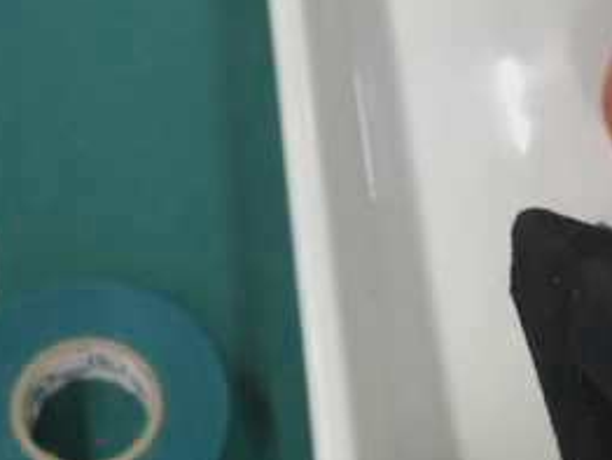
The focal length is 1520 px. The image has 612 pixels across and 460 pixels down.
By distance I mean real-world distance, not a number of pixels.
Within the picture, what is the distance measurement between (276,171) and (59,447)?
10.1cm

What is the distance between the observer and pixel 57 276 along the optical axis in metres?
0.406

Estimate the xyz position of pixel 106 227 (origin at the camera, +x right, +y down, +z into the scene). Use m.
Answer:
(-0.055, -0.001, 0.414)

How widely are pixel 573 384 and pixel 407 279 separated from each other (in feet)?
0.915

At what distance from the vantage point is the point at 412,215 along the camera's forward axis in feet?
1.393

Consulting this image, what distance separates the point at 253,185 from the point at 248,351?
0.052 meters

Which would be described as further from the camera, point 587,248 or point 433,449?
point 433,449

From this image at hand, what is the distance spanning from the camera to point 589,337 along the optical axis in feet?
0.418

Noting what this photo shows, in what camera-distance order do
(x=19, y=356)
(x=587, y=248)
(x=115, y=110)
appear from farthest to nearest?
(x=115, y=110)
(x=19, y=356)
(x=587, y=248)

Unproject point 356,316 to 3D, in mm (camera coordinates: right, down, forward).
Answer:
(13, 22, 393)

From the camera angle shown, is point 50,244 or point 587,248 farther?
point 50,244

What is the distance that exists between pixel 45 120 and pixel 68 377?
0.271 feet

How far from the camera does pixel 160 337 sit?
1.265 feet

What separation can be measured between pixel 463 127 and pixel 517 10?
0.048 meters

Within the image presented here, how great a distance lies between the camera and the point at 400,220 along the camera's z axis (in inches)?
16.67

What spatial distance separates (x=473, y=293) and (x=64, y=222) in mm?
113

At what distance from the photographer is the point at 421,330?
1.333 feet

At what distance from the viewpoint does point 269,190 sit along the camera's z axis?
0.425 m

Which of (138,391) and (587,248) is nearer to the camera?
(587,248)

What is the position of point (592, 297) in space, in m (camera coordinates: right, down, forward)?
(0.024, 0.006, 0.126)

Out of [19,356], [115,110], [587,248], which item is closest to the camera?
[587,248]

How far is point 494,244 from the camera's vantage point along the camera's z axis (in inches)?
16.61

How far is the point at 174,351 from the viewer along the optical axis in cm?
38.4
